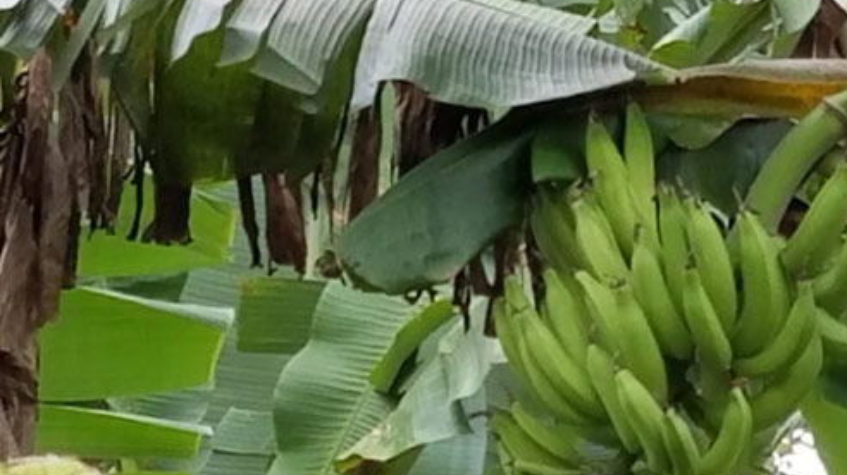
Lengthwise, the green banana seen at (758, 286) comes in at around 163 mm.
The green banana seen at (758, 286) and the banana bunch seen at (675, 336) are 116 mm apart.
